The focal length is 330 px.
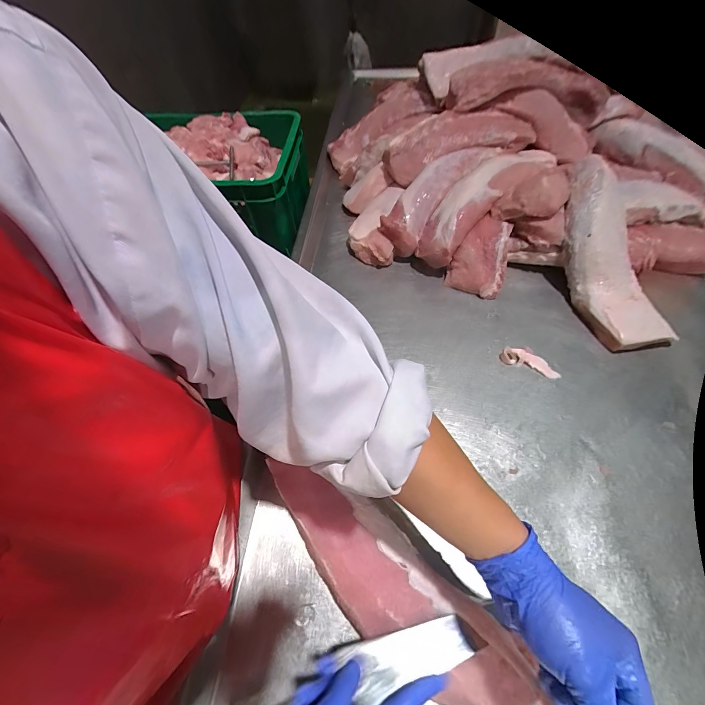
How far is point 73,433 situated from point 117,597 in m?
0.108

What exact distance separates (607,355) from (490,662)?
56.6cm

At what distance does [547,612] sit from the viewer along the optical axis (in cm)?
24.4

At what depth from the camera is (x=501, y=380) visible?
1.992 feet

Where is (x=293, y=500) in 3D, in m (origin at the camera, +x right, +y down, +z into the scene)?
(-0.081, 0.203, 0.446)

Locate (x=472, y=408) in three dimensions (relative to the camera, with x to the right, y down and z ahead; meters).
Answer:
(0.209, 0.098, 0.568)

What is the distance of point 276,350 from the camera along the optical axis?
0.233 meters

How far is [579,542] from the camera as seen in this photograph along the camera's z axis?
45.0 centimetres

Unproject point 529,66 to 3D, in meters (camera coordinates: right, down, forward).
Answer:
(0.625, -1.012, 1.149)

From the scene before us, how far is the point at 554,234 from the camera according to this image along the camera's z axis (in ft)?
2.418

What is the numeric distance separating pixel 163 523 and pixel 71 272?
183 millimetres

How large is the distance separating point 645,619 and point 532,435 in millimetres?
244

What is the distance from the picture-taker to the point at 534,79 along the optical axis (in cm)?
117.5

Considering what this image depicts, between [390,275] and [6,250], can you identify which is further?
[390,275]

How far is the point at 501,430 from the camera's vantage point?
54.6cm

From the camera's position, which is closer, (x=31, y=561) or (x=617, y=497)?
(x=31, y=561)

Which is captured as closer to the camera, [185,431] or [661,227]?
[185,431]

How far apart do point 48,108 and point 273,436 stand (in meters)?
0.244

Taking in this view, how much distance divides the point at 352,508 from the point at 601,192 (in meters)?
0.833

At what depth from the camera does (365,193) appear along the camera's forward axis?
920mm

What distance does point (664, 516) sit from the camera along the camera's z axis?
18.54 inches

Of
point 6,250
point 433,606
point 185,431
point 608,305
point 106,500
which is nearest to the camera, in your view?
point 6,250

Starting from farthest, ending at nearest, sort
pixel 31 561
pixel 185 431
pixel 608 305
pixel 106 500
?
pixel 608 305 → pixel 185 431 → pixel 106 500 → pixel 31 561
